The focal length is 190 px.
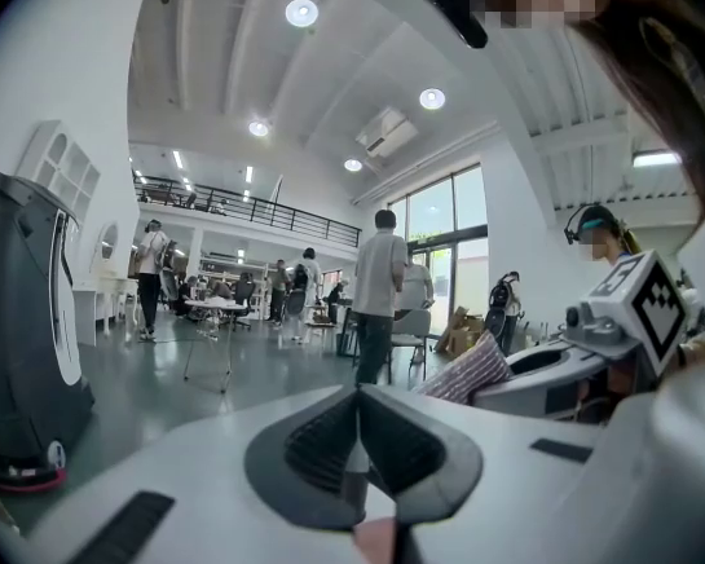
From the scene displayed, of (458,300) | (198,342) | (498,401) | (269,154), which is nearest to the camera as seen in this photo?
(498,401)

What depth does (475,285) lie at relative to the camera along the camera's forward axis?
3800 millimetres

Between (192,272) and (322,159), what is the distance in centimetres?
525.7

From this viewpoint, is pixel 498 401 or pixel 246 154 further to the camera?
pixel 246 154

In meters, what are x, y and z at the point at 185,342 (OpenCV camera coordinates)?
(-2.328, 0.821, 2.157)

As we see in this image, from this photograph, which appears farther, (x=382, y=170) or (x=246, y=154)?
(x=382, y=170)

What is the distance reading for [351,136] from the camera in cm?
491.9

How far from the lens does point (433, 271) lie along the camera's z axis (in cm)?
487.0

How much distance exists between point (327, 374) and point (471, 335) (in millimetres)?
2415

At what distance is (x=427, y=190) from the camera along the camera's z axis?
17.208 feet

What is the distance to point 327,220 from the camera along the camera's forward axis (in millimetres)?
6398

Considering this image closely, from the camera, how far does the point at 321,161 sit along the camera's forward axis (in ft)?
19.57

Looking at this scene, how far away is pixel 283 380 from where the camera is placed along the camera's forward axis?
1671mm

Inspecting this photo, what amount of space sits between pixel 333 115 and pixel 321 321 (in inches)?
205.63

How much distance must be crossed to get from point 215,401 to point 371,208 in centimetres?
680.0

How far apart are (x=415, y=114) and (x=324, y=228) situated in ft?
14.02

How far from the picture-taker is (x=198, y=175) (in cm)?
431.4

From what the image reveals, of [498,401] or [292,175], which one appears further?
[292,175]

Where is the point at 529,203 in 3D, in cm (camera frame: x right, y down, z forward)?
(321.0, -145.7, 265.0)

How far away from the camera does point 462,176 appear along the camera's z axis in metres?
4.30

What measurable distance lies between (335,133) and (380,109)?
1.53 meters

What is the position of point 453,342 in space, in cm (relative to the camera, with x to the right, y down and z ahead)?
(177.2, 105.6, 308.2)

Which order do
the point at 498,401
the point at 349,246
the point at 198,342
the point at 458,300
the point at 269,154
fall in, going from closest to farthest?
the point at 498,401 → the point at 198,342 → the point at 458,300 → the point at 269,154 → the point at 349,246
